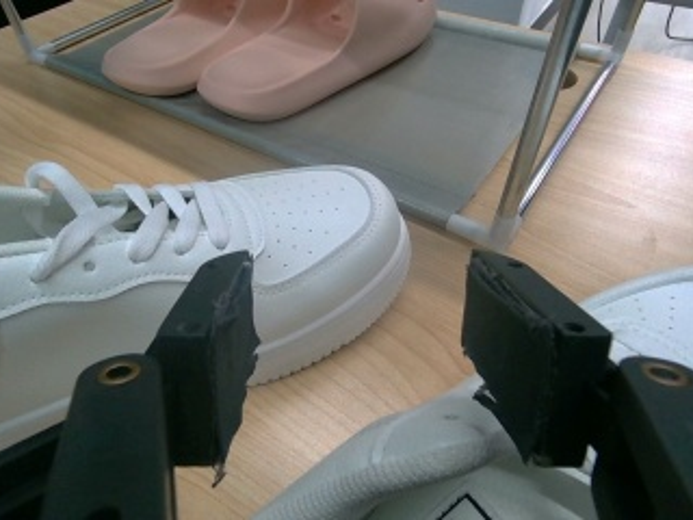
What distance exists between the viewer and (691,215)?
291 mm

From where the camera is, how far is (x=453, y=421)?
0.086 metres

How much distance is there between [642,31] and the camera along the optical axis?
184.7cm

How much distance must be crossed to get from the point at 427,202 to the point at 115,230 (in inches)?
7.35

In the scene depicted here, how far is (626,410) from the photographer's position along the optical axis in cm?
6.7

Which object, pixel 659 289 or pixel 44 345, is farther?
pixel 659 289

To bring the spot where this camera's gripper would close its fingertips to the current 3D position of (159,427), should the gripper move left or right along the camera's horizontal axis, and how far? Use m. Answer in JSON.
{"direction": "left", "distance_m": 0.025}

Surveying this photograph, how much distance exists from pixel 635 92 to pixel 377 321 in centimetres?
30.2

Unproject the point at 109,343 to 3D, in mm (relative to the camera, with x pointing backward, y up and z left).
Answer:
(-168, -31, 87)

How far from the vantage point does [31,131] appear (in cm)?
36.8

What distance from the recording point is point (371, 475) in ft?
0.319

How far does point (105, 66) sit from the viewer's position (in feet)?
1.249

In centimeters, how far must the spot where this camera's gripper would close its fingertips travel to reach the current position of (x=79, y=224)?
10.2

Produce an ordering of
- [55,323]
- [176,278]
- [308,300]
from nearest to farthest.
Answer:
[55,323] < [176,278] < [308,300]

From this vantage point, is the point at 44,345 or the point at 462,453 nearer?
the point at 462,453

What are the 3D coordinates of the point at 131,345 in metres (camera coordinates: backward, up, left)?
(-0.174, -0.032, 0.082)

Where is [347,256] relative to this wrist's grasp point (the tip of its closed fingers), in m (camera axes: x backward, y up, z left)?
(-0.092, 0.008, 0.002)

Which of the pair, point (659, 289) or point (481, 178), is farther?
point (481, 178)

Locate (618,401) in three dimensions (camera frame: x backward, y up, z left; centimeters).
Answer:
(-7.0, -2.0, -3.9)

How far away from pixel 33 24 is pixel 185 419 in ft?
2.034

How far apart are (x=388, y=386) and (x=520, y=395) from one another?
0.466 ft

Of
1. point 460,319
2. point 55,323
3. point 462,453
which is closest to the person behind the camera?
point 462,453

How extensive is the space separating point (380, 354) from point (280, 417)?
0.184 feet

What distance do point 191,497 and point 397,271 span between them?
0.133m

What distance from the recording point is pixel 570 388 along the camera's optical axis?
74 mm

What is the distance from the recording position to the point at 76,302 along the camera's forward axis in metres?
0.150

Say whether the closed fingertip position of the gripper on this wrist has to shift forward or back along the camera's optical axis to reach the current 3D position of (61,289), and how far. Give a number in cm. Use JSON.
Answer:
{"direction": "forward", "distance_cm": 3.4}
